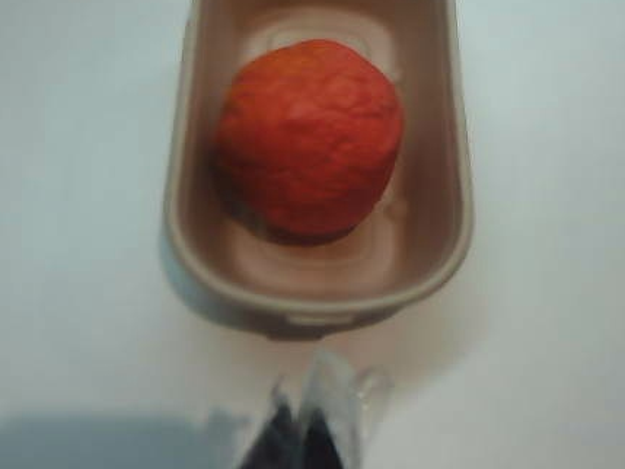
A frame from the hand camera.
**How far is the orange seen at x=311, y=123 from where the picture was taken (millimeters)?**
233 mm.

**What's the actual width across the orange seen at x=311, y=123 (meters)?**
0.067 m.

